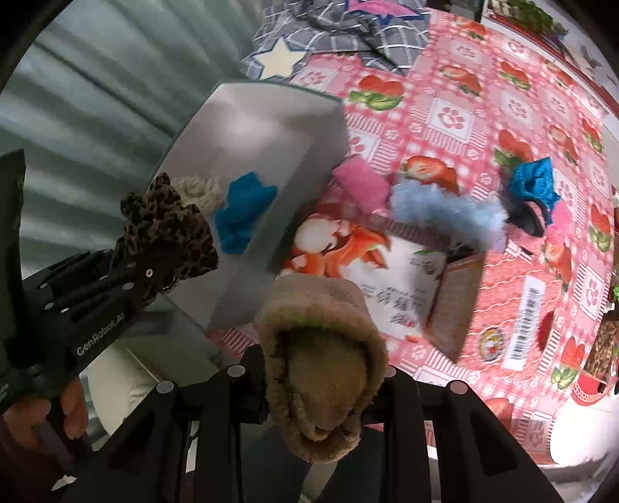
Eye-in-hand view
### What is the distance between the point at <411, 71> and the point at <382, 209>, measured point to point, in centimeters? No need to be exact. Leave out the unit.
28

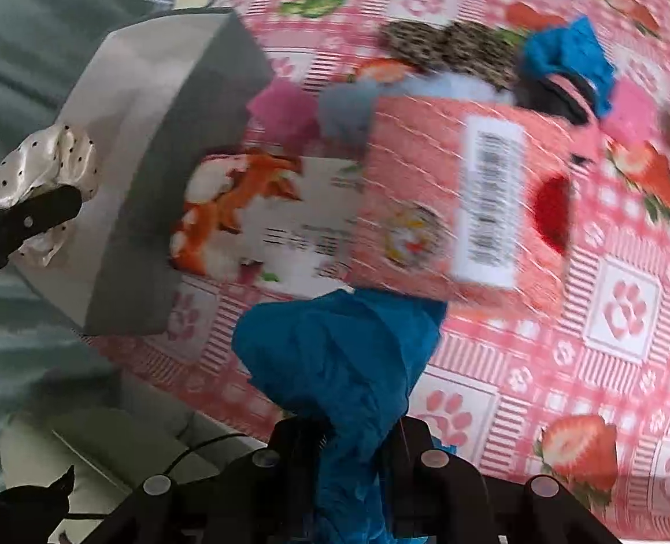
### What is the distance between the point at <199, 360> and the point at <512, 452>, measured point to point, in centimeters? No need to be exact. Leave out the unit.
27

